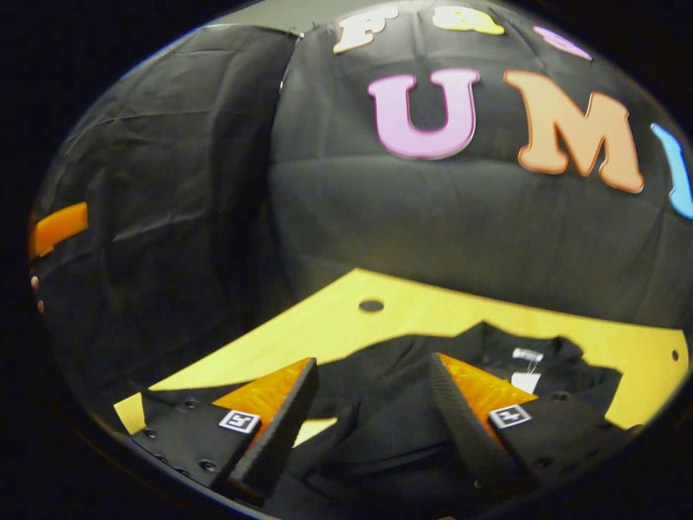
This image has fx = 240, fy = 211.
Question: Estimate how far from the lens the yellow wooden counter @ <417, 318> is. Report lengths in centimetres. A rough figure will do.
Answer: Maybe 42 centimetres.

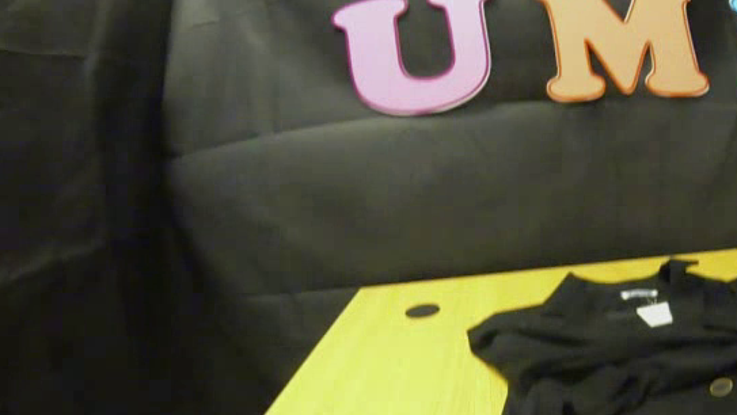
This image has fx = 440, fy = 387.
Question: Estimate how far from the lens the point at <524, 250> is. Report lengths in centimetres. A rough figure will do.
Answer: Maybe 75 centimetres.

